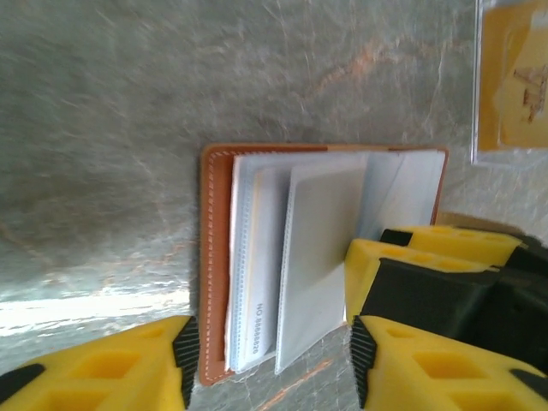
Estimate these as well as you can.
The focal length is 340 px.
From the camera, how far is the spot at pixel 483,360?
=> 6.5 cm
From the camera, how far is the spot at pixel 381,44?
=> 15.5 cm
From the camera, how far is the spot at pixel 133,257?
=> 11.8 cm
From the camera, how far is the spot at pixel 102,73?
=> 9.7 cm
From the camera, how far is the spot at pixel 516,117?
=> 20.7 cm
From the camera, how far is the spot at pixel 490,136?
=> 22.0 cm
